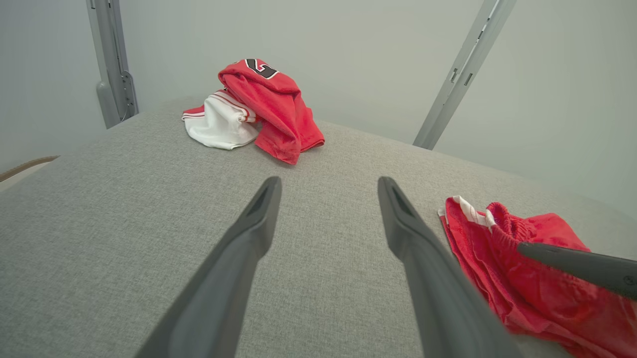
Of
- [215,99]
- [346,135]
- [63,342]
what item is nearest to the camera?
[63,342]

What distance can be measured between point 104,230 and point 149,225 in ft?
0.11

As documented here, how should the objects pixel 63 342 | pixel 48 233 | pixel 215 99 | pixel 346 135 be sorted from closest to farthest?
1. pixel 63 342
2. pixel 48 233
3. pixel 215 99
4. pixel 346 135

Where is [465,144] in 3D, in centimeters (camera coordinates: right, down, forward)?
(48.1, -8.9, 79.5)

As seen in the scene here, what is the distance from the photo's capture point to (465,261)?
24.5 centimetres

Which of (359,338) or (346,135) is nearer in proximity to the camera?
(359,338)

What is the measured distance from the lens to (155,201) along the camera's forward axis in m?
0.24

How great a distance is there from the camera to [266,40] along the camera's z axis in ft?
2.24

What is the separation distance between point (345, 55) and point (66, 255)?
0.70 m

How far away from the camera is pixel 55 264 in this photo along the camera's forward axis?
0.17 m

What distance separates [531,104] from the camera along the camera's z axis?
27.60 inches

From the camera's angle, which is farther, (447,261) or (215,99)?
(215,99)

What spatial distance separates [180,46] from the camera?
2.336 feet

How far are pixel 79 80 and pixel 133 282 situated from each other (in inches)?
26.75

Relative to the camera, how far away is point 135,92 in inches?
31.57

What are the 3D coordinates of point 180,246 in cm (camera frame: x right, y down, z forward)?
(-11.9, 6.5, 20.7)

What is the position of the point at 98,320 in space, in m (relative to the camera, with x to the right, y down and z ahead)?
(-0.150, 0.102, 0.156)

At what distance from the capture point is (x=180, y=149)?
307mm

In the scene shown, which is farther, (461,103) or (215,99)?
(461,103)

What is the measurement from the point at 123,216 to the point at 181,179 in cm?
6.5

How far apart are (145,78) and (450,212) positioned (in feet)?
3.09

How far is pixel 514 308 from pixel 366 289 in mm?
121

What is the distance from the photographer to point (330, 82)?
2.396ft
